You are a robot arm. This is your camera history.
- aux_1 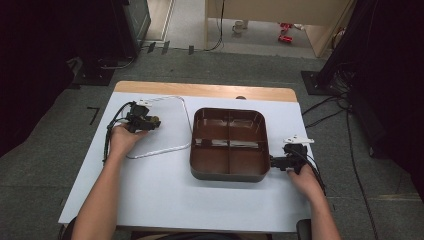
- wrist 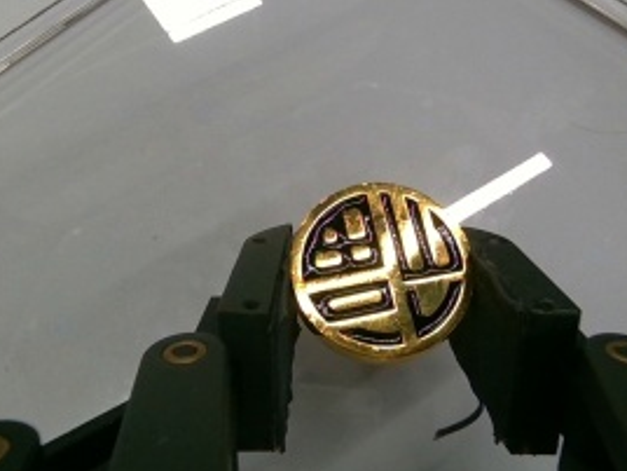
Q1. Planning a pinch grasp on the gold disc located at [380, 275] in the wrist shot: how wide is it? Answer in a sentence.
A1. I'd estimate 2.9 centimetres.

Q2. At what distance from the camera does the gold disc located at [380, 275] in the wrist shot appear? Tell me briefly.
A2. 8.0 centimetres or so.

